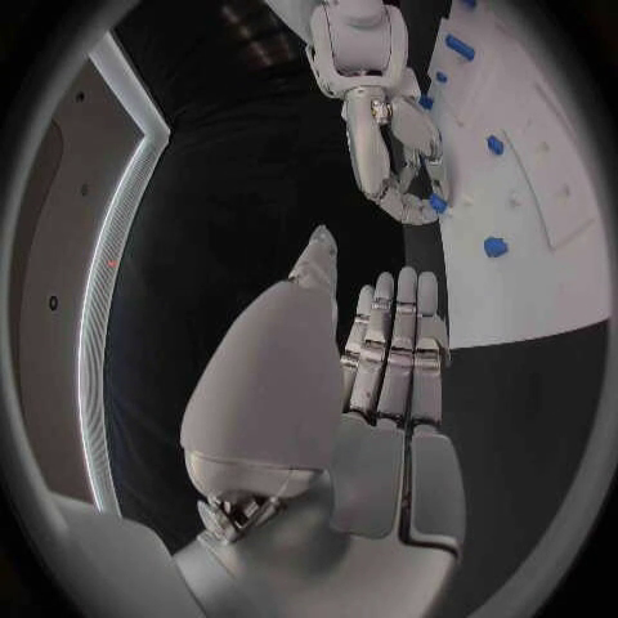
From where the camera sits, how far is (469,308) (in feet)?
0.53
